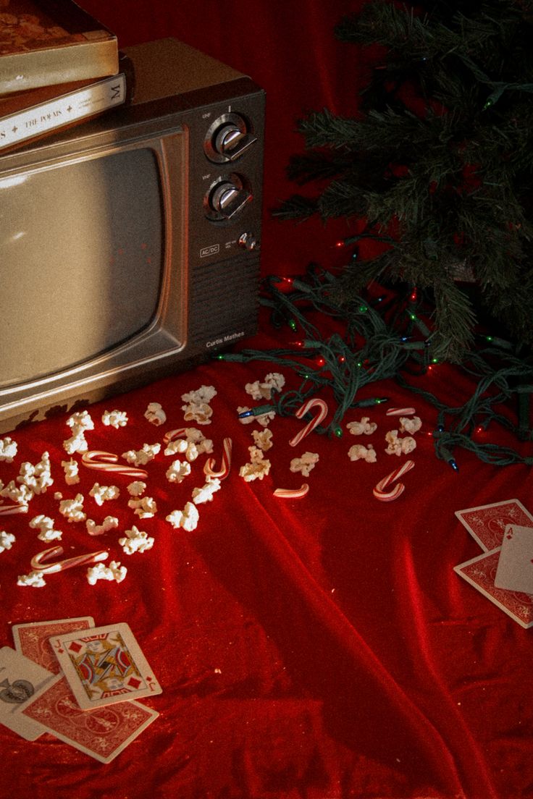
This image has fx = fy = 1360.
[request] How far is the candy cane located at 64,562 from me, looking through this camera? (Unit: cm)
[reply] roughly 115 centimeters
[request] the tv tuner dial located at 228,138 or pixel 292,238 nearer to camera
[reply] the tv tuner dial located at 228,138
[request] farther from camera: pixel 103,477 or the playing card located at 89,724?
[reply] pixel 103,477
[request] the depth at pixel 160,111? (Unit: cm)
[reply] roughly 116 centimeters
[request] From the camera, how far is pixel 295,248? (Unit: cm)
[reply] roughly 157 centimeters
[request] Measure the tv tuner dial located at 228,138 to the candy cane located at 64,562, straight line. (Unit: cm)
[reply] roughly 40 centimeters
